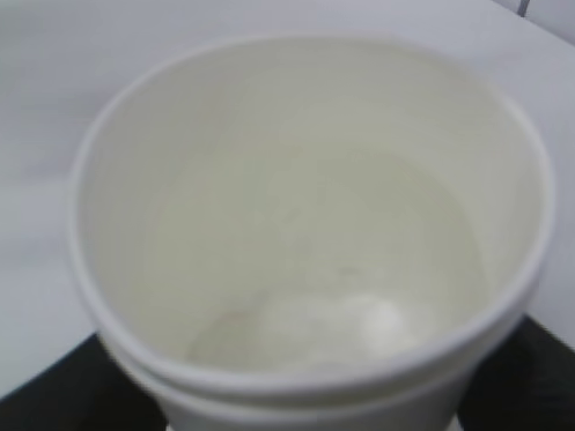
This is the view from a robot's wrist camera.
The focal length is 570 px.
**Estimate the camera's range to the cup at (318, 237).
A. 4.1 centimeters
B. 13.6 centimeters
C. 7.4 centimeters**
B

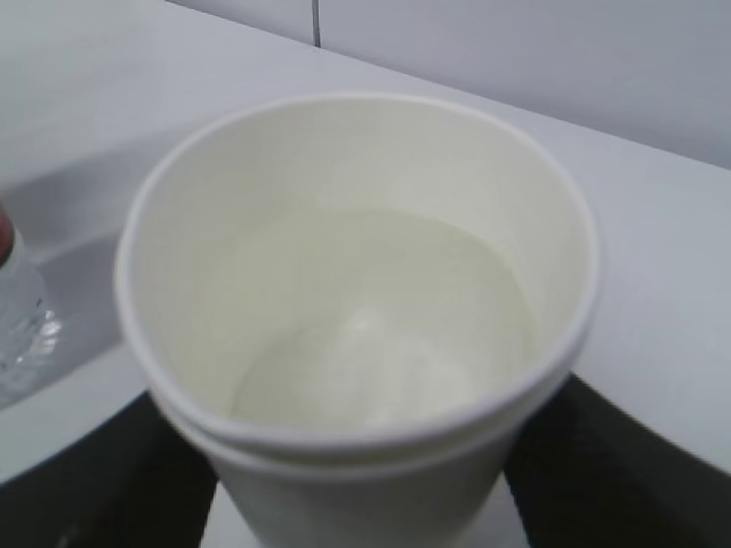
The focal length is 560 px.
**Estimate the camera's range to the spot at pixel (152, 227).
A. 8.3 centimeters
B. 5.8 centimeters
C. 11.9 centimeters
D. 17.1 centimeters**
A

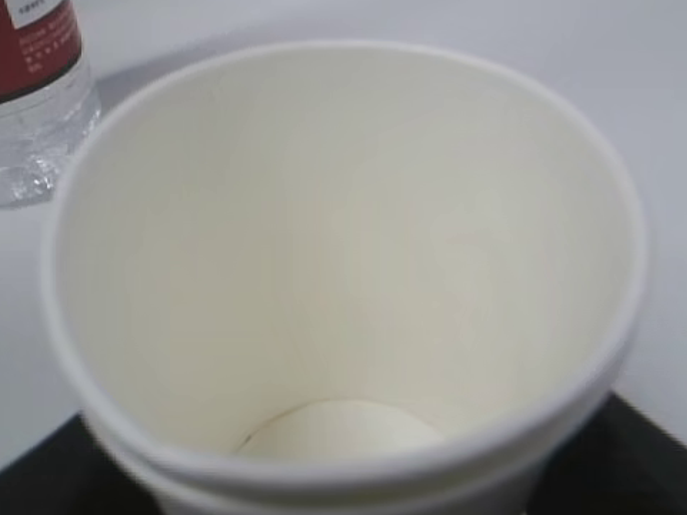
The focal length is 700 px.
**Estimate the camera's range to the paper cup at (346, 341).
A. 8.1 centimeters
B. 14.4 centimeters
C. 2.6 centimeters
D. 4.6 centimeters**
B

